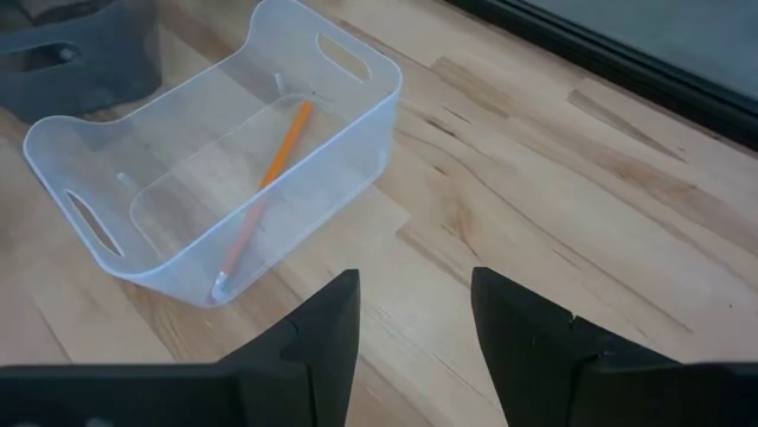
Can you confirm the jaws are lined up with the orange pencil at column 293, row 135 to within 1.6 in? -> no
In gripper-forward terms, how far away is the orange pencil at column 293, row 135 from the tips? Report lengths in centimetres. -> 22.0 cm
